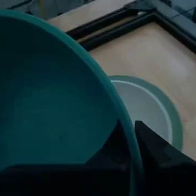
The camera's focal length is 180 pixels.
### Pick the farther one: the spot at pixel column 141, row 116 or the spot at pixel column 172, row 18.
the spot at pixel column 172, row 18

### Which is the closer of the two, the spot at pixel column 20, row 138 or the white bowl at column 139, row 104?
the spot at pixel column 20, row 138

### The white bowl at column 139, row 104 and the spot at pixel column 20, row 138: distance? Roughly is fine.
7 inches

